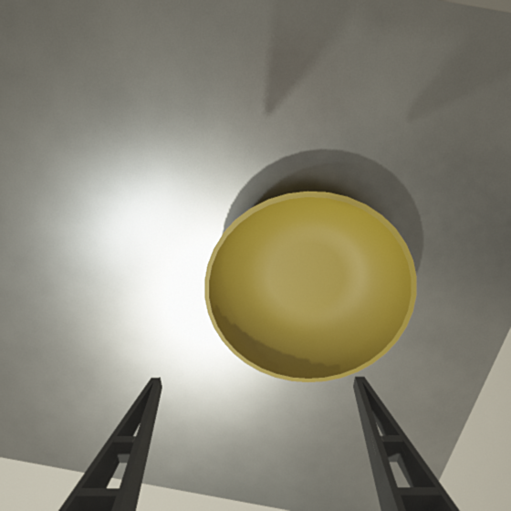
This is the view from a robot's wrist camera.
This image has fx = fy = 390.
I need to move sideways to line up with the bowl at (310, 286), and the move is 35mm to the right.
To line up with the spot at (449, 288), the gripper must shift right.
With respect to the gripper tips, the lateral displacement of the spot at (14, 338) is 181mm to the left.
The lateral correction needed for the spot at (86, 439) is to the left.
